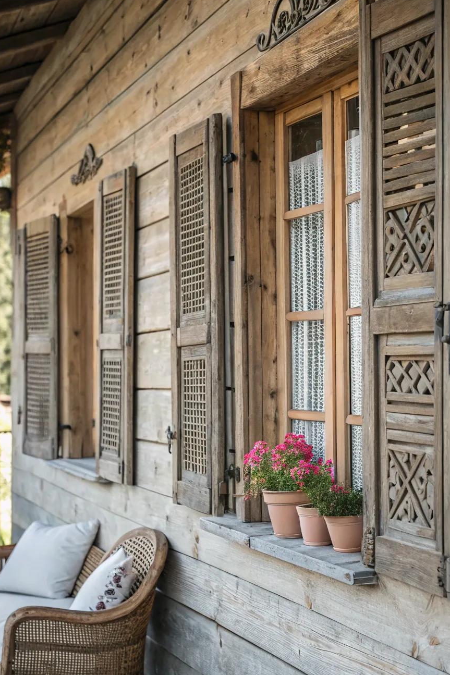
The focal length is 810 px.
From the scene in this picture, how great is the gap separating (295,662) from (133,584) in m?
0.97

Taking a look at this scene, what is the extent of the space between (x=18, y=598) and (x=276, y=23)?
2.80 meters

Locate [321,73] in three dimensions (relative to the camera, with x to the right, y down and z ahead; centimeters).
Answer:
(28, -77, 238)

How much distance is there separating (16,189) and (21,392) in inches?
61.4

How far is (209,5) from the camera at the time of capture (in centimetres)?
302

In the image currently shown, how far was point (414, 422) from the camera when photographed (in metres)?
1.85

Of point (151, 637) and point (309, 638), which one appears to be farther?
point (151, 637)

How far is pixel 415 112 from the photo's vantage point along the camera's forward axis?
1.88m

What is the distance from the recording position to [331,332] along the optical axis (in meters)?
2.43

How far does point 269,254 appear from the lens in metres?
2.71

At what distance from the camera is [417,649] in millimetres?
1863

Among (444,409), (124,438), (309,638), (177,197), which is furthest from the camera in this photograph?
(124,438)

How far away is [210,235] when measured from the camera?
2835 millimetres

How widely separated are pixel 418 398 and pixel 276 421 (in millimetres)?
908

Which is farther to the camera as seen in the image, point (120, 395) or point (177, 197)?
point (120, 395)

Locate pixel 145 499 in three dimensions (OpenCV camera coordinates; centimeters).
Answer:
(-35, 71, 355)

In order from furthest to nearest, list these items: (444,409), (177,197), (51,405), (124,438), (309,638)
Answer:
(51,405), (124,438), (177,197), (309,638), (444,409)

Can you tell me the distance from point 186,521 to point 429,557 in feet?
4.91

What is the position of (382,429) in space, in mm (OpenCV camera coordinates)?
(383, 223, 1958)

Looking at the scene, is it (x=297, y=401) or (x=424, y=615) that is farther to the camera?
(x=297, y=401)

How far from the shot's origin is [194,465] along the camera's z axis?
117 inches

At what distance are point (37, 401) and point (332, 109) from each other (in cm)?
338

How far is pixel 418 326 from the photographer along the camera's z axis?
182 centimetres
